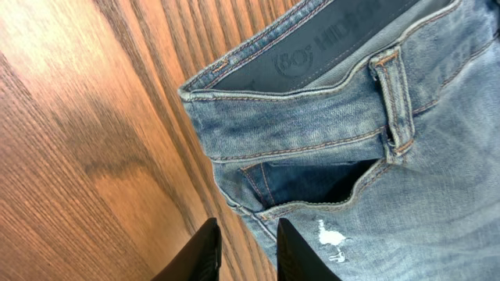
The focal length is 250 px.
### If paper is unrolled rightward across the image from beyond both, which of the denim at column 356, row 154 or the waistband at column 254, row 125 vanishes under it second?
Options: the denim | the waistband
the denim

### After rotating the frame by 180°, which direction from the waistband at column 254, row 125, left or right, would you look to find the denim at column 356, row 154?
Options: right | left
left

